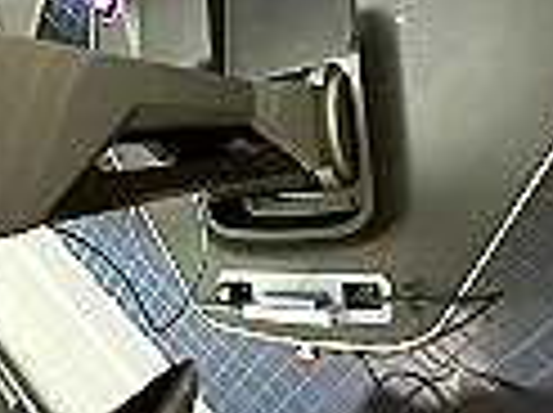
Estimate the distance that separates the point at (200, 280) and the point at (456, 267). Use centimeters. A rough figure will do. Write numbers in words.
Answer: thirty-two centimetres
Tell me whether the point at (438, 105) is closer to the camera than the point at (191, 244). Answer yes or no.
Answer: yes
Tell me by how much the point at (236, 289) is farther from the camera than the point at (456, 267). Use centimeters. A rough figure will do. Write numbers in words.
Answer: twelve centimetres
